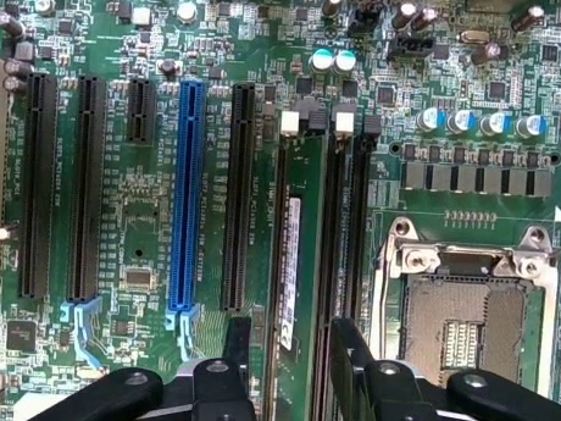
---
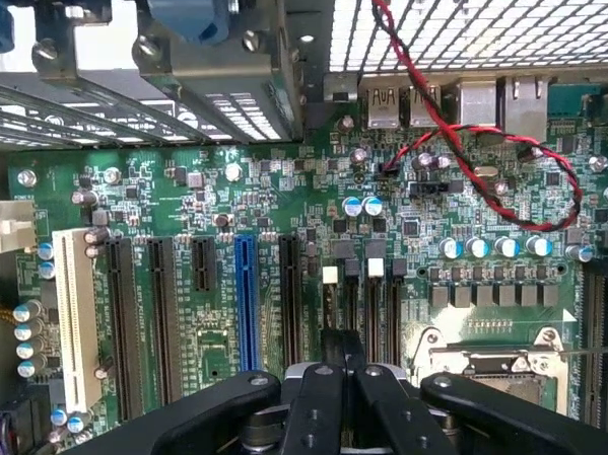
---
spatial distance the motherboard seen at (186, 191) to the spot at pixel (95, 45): 11.4 centimeters.
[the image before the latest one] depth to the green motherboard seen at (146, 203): 19.5 centimeters.
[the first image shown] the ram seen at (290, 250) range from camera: 19.7 centimeters.
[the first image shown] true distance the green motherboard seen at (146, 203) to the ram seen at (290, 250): 6.2 centimeters.
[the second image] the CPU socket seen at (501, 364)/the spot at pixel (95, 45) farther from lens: The CPU socket seen at (501, 364).
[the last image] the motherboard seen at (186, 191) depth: 19.1 centimeters.
